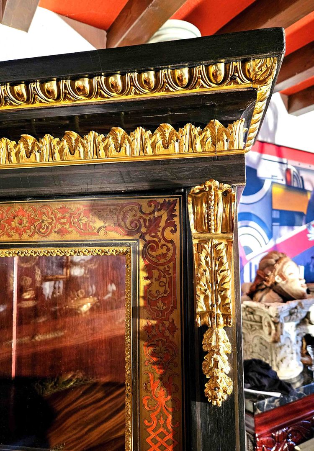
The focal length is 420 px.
What's the camera depth reading for the white ceramic vase? Measure in meters.
1.63

